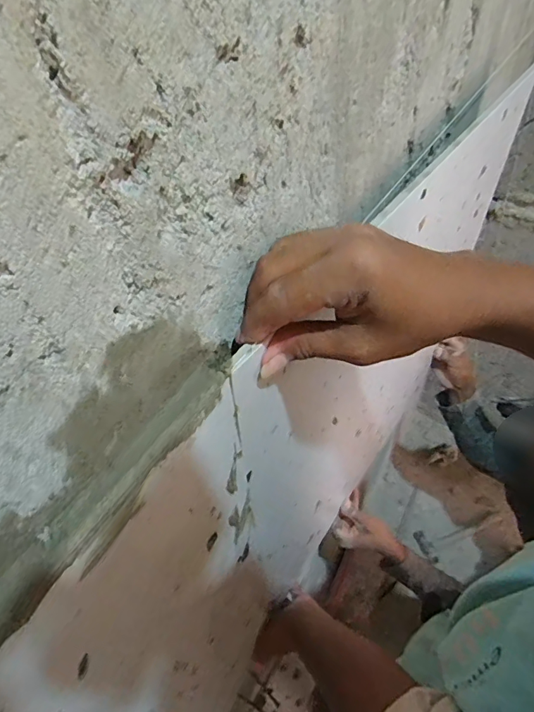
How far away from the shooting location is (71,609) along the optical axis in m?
0.20

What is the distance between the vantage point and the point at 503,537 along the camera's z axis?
1.34m

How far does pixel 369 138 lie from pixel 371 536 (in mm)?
660

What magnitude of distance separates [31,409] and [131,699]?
10.01 inches

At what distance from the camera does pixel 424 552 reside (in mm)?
1324

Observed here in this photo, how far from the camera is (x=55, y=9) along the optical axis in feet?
0.40

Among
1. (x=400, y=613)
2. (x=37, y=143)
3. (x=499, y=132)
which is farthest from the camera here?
(x=400, y=613)

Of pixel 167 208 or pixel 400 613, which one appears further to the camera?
pixel 400 613

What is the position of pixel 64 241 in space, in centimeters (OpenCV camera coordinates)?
(-6.6, -3.7, 14.9)

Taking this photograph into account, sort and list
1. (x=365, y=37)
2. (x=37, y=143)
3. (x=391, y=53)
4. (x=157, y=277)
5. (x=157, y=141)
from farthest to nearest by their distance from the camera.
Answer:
(x=391, y=53), (x=365, y=37), (x=157, y=277), (x=157, y=141), (x=37, y=143)

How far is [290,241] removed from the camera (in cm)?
25.2

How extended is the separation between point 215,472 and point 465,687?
8.56 inches

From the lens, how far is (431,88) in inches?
16.41

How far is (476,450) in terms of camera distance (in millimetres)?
1018

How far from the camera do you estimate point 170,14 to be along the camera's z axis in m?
0.15

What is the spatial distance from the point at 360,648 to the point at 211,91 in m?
0.54

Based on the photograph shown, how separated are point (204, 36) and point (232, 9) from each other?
1.9 centimetres

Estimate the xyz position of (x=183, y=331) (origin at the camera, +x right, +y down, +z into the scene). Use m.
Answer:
(-0.041, -0.012, 0.225)

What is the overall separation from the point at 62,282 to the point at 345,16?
0.685 feet

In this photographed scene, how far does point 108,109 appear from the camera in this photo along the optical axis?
14.5cm

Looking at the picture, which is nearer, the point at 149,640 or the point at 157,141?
the point at 157,141

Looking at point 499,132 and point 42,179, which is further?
point 499,132

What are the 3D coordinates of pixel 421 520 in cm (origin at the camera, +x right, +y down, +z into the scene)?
(47.8, 50.8, 139.4)
